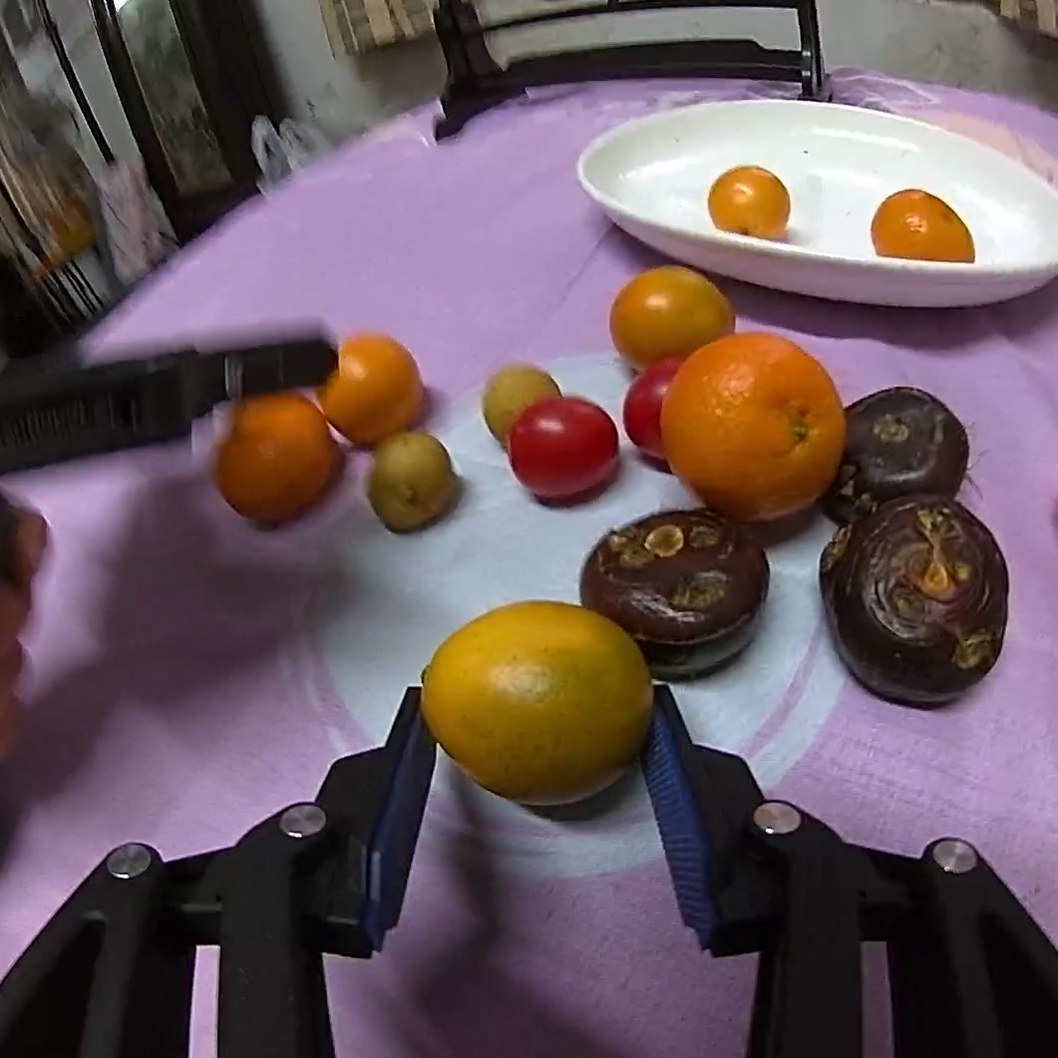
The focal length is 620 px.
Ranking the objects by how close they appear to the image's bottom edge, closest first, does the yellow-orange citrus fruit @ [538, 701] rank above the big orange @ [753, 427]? yes
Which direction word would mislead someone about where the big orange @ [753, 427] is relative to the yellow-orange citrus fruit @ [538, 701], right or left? left
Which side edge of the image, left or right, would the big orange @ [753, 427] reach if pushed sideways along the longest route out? left
